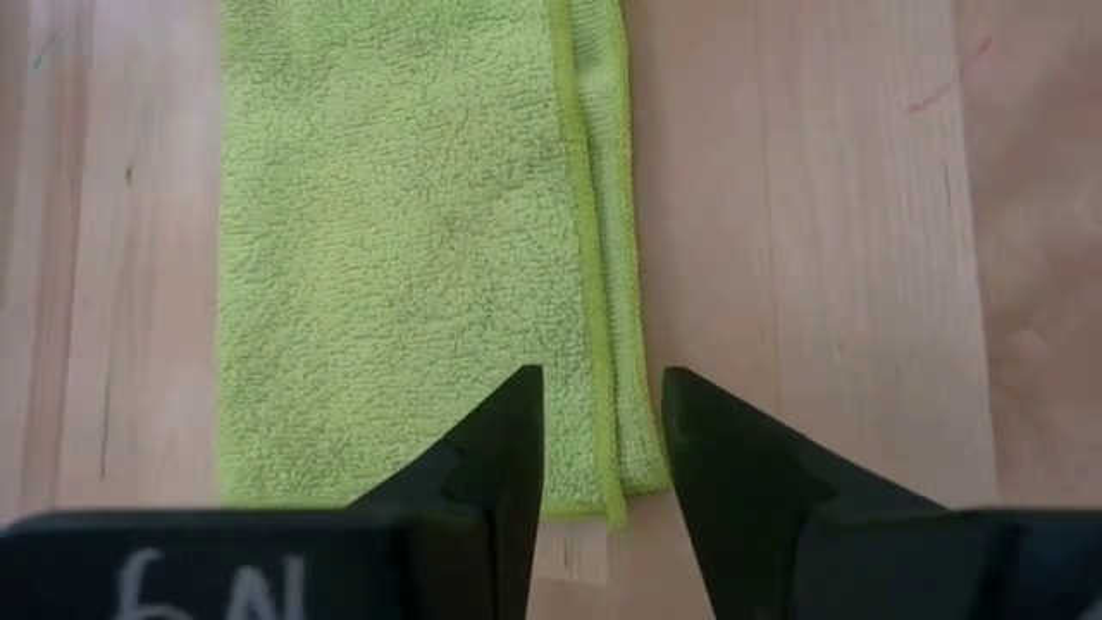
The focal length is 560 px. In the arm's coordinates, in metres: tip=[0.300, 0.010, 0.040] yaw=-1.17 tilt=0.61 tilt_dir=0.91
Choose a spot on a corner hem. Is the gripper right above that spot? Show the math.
Corner hem: pixel (612, 491)
Going straight down, the gripper lands at: (646, 405)
Offset right in the image ≈ -0.011 m
Offset up in the image ≈ -0.024 m
Image right, in the arm's axes = (cos(yaw), sin(yaw)) = (cos(-1.17), sin(-1.17)) = (0.390, -0.921)
Image up, in the arm's axes = (-sin(yaw), cos(yaw)) = (0.921, 0.390)
Move = offset right × image right + offset up × image up = -0.011 × (0.390, -0.921) + (-0.024) × (0.921, 0.390) = (-0.026, 0.001) m
Goal = tip + move = (0.300, 0.010) + (-0.026, 0.001) = (0.274, 0.011) m
Length of the move = √((-0.026)² + 0.001²) = 0.026 m
Lined up (within 0.02 m)? 0.026 ≥ 0.02, so no
